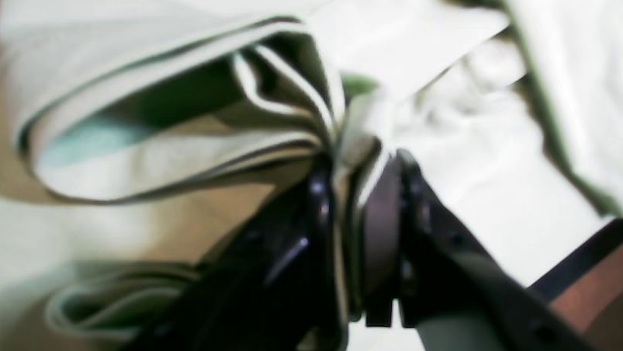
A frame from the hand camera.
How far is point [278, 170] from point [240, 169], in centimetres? 1.1 centimetres
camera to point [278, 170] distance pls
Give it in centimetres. 13.6 centimetres
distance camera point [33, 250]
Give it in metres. 0.134 metres
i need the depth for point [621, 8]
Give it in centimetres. 21.8 centimetres
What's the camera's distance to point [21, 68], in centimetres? 11.9 centimetres
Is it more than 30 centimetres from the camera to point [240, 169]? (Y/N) N
